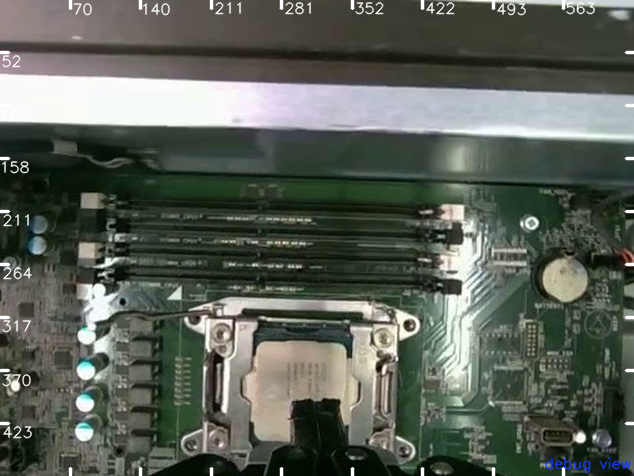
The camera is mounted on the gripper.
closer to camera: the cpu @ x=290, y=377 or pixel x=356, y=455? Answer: pixel x=356, y=455
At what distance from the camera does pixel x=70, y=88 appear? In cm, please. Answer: 6.6
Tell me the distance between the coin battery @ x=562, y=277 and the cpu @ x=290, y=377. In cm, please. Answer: 12.6
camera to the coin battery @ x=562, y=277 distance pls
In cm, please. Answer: 22.2
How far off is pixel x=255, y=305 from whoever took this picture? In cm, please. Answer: 21.7
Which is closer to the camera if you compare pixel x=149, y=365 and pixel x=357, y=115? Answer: pixel x=357, y=115
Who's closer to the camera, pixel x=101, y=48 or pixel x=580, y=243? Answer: pixel x=101, y=48
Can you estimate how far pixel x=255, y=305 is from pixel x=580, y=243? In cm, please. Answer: 14.9
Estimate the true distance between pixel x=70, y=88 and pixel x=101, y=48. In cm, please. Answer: 0.7
